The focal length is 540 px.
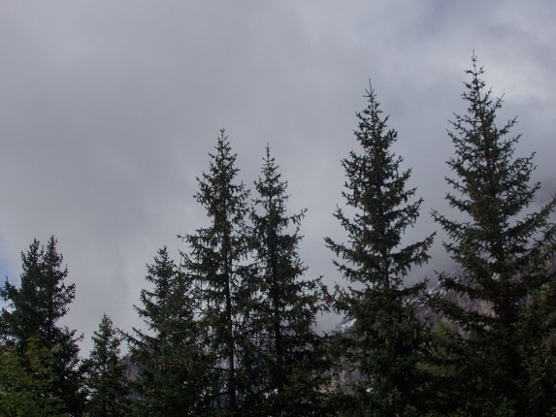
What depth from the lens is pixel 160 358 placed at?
18908 mm

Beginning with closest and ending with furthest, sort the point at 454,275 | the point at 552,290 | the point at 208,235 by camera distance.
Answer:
the point at 552,290
the point at 454,275
the point at 208,235

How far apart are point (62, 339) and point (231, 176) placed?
12.9 metres

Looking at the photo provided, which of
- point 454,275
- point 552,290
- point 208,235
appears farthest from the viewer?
point 208,235

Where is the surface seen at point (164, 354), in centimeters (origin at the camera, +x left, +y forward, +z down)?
(420, 2027, 551)

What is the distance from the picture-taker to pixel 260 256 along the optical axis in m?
20.1

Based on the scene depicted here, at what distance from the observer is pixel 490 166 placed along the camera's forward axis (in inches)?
653

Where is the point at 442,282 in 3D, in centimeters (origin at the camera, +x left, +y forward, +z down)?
(-506, 1596, 229)

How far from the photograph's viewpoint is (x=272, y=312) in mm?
19096

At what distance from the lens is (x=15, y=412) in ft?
58.2

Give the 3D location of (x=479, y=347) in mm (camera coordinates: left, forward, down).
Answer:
(-5884, 15052, 4064)

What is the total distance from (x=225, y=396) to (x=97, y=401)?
11071 mm

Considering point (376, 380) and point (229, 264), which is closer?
point (376, 380)

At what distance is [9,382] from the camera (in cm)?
1823

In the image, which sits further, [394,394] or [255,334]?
[255,334]

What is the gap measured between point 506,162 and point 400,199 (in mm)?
3544

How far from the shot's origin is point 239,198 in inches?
822

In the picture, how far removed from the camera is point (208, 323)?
61.6ft

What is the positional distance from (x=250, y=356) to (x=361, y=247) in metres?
5.71

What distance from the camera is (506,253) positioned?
1566cm

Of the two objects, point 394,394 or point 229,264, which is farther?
point 229,264

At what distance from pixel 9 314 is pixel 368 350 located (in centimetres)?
1850

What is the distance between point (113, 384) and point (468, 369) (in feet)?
61.3
